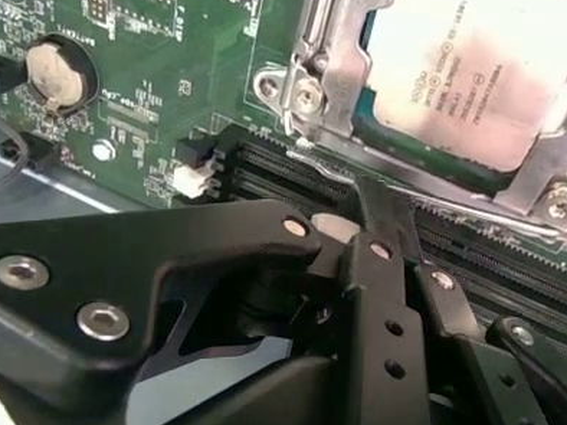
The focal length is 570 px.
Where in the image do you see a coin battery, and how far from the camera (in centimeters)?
(61, 75), 18.1 centimeters

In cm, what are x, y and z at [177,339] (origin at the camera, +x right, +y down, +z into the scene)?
(-1.8, 2.2, 10.1)

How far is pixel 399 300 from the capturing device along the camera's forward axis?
0.107 metres

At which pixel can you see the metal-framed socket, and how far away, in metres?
(310, 41), 0.140 metres

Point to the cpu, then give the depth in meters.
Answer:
[488, 56], 0.123 meters

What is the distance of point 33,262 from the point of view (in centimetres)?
7.8

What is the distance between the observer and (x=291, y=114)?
157 mm

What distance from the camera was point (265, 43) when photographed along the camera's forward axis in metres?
0.153

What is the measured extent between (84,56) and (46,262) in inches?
4.64

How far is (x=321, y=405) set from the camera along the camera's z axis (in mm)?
81

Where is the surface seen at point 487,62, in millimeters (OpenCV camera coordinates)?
(45, -33, 124)

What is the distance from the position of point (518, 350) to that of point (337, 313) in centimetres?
4.0

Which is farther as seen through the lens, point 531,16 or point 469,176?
point 469,176

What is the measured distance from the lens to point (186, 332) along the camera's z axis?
102 millimetres

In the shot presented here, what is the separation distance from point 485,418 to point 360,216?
0.069 meters

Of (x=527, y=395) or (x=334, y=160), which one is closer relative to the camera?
(x=527, y=395)

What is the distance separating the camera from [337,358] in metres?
0.091

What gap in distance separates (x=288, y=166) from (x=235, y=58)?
33mm

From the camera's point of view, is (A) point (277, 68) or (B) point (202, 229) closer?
(B) point (202, 229)

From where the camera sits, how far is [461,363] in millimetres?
98
